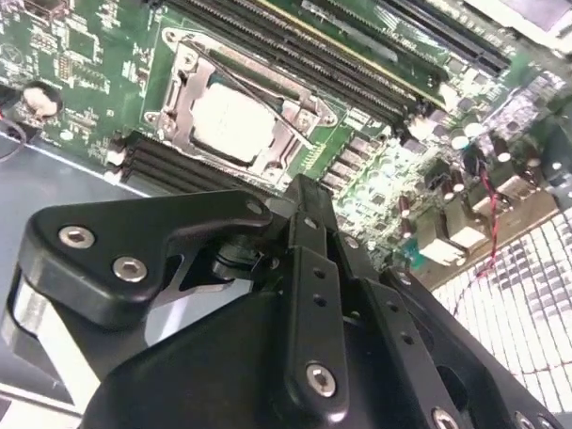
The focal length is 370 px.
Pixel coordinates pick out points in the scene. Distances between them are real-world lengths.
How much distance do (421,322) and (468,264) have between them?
144 millimetres

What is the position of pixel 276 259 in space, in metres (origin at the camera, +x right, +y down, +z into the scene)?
(-0.003, 0.013, 0.113)

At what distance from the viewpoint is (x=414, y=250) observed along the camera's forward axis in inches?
10.83

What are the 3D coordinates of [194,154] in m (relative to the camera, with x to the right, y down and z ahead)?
(-0.060, -0.039, 0.244)

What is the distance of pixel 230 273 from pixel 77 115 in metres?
0.20

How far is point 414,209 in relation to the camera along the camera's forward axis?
25.2cm

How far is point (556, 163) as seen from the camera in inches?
7.82

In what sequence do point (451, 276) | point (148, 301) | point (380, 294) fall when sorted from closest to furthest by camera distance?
1. point (148, 301)
2. point (380, 294)
3. point (451, 276)

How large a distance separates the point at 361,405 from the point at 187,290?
54 mm

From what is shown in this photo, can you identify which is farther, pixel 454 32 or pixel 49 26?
pixel 49 26

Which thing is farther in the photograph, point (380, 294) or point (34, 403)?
point (34, 403)

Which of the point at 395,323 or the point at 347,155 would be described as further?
the point at 347,155

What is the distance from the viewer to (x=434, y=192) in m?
0.24

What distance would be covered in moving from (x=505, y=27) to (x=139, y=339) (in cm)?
12.3

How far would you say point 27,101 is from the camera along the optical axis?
230 millimetres

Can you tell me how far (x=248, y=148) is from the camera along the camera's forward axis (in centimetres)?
22.8

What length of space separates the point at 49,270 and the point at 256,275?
5.8 centimetres

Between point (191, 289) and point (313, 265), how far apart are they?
3.5cm

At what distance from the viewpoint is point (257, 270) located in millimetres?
114

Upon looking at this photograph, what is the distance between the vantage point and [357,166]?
0.23m

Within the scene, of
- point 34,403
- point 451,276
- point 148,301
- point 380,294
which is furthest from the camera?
point 451,276

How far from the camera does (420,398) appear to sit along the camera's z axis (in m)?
0.07

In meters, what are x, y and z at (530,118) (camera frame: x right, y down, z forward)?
(0.128, -0.050, 0.194)
